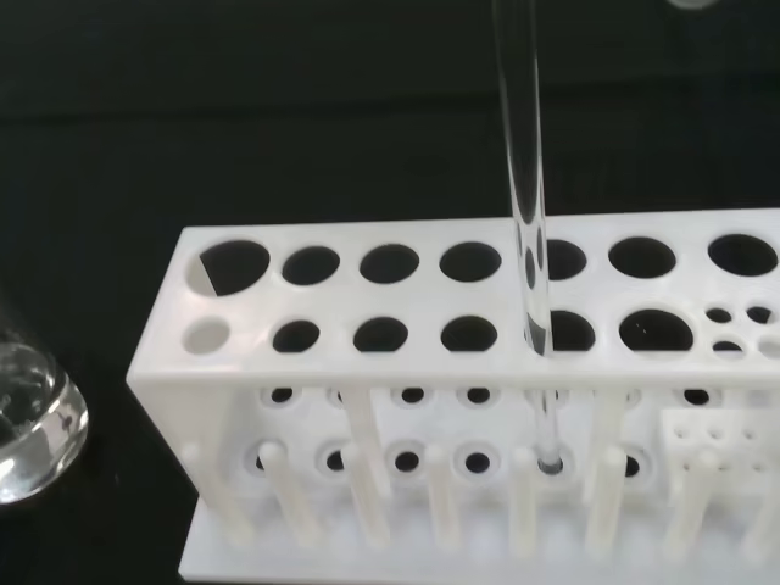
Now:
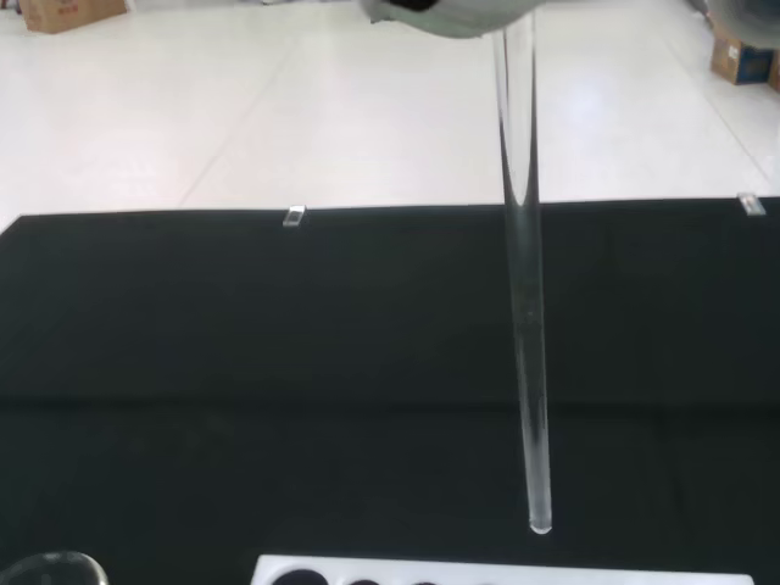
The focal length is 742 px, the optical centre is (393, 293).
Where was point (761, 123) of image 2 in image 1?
out of view
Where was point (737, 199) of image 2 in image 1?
out of view
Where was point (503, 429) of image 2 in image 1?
[497, 122]
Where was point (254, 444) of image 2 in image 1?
[200, 156]
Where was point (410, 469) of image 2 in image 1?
[385, 170]
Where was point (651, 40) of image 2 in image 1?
out of view
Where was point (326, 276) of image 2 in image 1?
out of view
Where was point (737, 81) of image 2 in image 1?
out of view
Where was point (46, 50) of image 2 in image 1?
out of view
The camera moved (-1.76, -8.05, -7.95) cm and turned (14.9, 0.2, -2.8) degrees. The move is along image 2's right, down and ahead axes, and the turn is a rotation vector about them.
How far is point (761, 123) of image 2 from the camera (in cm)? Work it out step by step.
Match in image 1: out of view, so can't triangulate
Depth ≈ 284.4 cm
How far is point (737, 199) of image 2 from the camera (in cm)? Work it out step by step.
Match in image 1: out of view, so can't triangulate
Depth ≈ 80.5 cm
